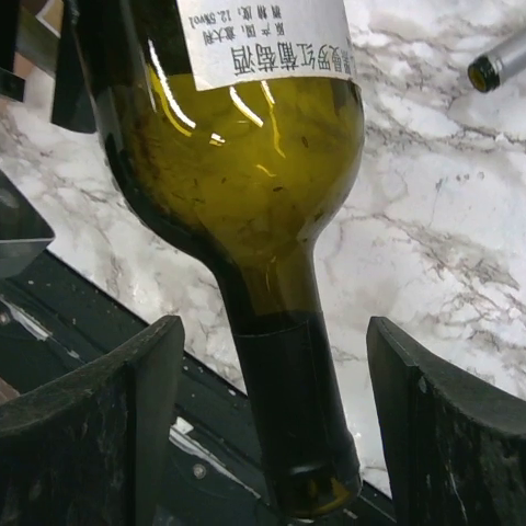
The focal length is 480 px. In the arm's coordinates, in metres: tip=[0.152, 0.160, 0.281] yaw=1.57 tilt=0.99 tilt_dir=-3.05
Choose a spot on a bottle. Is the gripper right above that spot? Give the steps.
Bottle: at (225, 92)
Where the gripper would land: (277, 326)
Offset right in the picture ≈ -0.001 m
Offset up in the picture ≈ 0.051 m
Picture right, in the arm's axes = (cos(yaw), sin(yaw)) = (cos(1.57), sin(1.57)) = (0.001, 1.000)
Picture up, in the arm's axes = (-sin(yaw), cos(yaw)) = (-1.000, 0.001)
Move = offset right · picture right + offset up · picture up = -0.001 · (0.001, 1.000) + 0.051 · (-1.000, 0.001) = (-0.051, -0.001) m
Target = tip + move = (0.152, 0.160) + (-0.051, -0.001) = (0.101, 0.159) m
Length of the move = √((-0.051)² + (-0.001)²) = 0.051 m
Lined up (within 0.02 m)? 0.051 ≥ 0.02, so no
